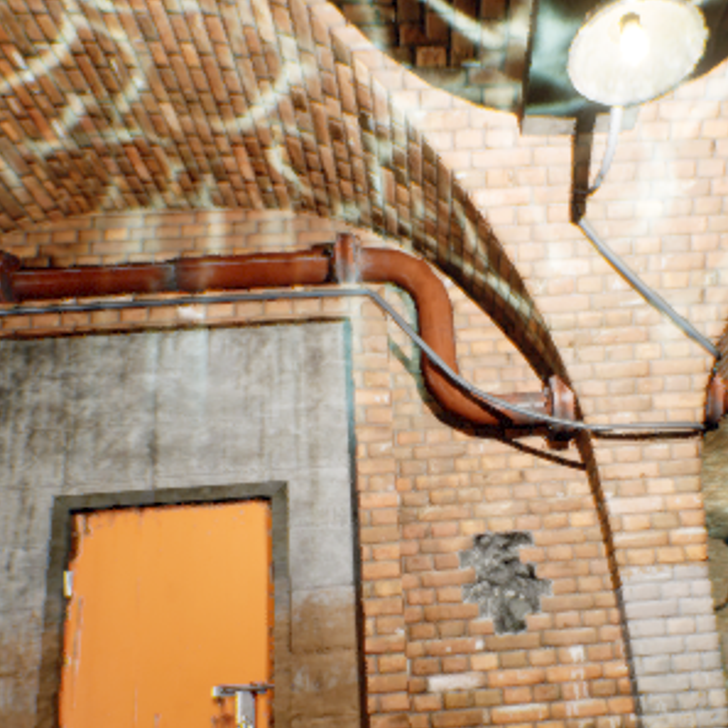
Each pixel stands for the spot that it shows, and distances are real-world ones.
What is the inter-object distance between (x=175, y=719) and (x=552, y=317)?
2.85m

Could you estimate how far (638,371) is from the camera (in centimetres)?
416

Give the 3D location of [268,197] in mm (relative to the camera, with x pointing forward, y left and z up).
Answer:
(5131, 548, 983)

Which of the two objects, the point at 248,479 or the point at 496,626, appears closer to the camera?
the point at 496,626

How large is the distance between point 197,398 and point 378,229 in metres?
1.51

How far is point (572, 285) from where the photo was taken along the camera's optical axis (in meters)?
4.19

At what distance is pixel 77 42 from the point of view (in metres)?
4.18

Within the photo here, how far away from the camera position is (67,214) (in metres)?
5.30

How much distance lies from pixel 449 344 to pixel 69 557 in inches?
93.3

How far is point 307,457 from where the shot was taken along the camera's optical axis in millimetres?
4415

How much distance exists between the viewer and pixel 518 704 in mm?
3799

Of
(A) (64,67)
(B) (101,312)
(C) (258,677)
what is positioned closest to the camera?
(C) (258,677)

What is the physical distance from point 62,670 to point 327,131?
3.13m

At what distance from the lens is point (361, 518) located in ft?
13.6

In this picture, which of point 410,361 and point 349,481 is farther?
point 410,361

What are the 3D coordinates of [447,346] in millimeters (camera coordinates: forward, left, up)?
(4533, -498, 79)

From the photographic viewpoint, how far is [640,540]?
3898 millimetres

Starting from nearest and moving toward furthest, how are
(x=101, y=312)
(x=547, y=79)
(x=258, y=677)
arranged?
1. (x=547, y=79)
2. (x=258, y=677)
3. (x=101, y=312)

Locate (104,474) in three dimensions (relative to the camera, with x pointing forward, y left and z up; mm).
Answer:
(4479, 1398, -634)

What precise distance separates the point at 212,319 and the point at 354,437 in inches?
42.6

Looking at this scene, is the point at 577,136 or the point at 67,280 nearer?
the point at 577,136

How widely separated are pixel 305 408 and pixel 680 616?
2341 mm

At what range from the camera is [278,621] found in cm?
400
